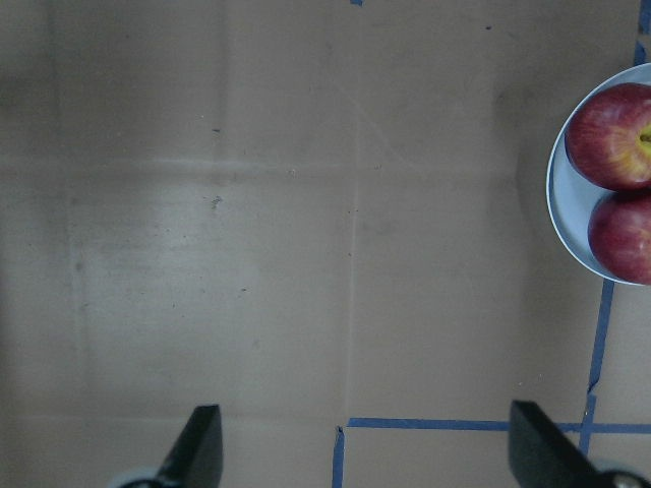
**Moving forward 410 mm along where it's aimed, does the hand stay short of the streaky red apple at (608, 129)? Return a boolean.**
false

**How far should the hand move laterally to line up with the streaky red apple at (608, 129), in millimeters? A rough figure will do. Just the number. Count right as positive.**
182

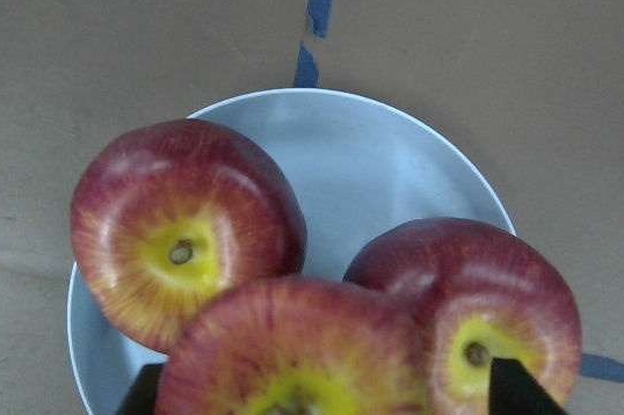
**Moving forward 200 mm along where it's aimed, does the hand stay short of the pale plate at (367, 168)? Return a boolean.**
false

**How far should the hand move laterally to line up with the pale plate at (367, 168), in millimeters? A rough figure will do. Just the number. Count right as positive.**
20

